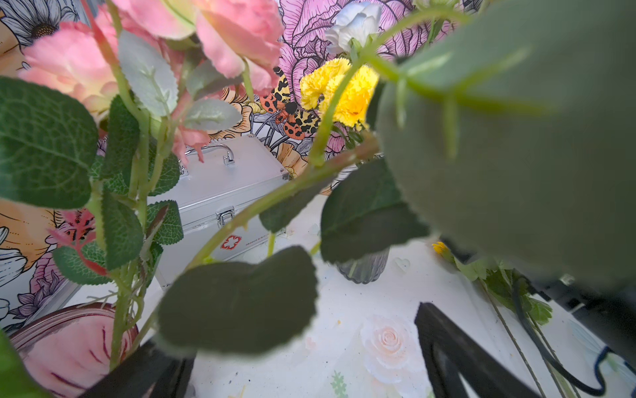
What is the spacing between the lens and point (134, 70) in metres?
0.089

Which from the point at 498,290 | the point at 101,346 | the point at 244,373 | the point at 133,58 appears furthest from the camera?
the point at 498,290

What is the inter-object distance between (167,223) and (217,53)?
0.125 m

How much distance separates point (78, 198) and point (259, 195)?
0.317 m

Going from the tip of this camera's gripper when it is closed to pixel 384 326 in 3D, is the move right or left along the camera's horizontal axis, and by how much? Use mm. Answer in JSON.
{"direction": "right", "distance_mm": 128}

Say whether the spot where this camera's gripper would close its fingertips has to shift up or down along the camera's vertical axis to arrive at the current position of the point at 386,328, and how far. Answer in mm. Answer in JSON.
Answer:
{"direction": "down", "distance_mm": 172}

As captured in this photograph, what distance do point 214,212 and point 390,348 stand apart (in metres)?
0.355

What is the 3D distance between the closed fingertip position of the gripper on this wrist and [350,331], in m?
0.340

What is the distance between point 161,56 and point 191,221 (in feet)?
0.955

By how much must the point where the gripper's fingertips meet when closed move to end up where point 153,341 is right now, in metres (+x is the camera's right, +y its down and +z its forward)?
(-0.048, -0.008, -0.028)

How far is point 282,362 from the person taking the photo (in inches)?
13.36

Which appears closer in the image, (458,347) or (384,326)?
(458,347)

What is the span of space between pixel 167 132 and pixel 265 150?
1.175 feet

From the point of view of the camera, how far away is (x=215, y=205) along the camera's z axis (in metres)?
0.352

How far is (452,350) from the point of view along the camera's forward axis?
0.075 m

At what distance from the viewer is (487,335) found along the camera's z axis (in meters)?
0.400

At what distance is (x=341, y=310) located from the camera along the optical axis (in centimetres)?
40.4

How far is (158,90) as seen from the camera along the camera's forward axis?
0.094 m

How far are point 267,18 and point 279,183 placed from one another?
33.3 centimetres

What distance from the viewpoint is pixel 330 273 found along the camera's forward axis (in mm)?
456

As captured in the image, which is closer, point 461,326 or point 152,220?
point 152,220

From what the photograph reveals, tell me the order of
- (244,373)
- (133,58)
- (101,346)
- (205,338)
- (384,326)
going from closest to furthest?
(205,338)
(133,58)
(101,346)
(244,373)
(384,326)

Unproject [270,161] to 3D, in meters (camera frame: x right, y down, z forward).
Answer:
(-0.080, -0.057, 0.435)

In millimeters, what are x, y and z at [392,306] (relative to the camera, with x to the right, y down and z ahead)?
(153, 201, 419)

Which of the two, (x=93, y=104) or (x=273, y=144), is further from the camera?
(x=273, y=144)

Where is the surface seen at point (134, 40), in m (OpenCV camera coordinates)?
(-0.067, -0.054, 0.085)

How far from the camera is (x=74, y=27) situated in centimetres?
8.7
